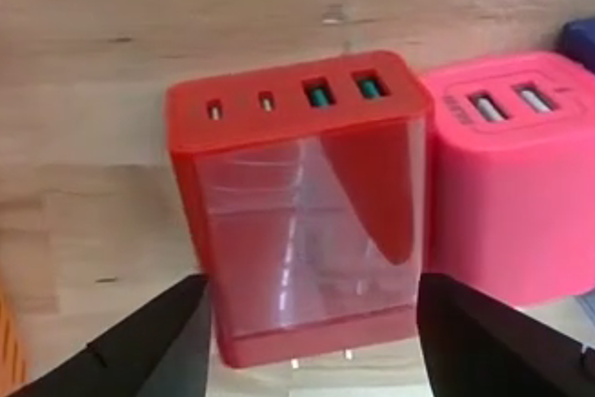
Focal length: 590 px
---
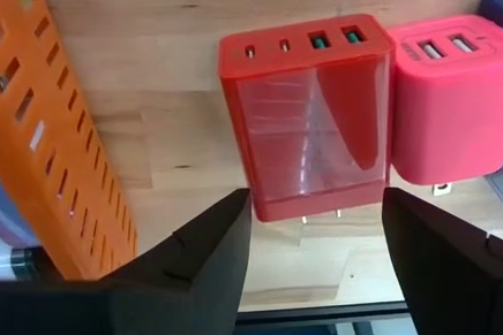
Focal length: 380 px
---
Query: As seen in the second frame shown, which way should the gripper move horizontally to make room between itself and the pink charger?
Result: left
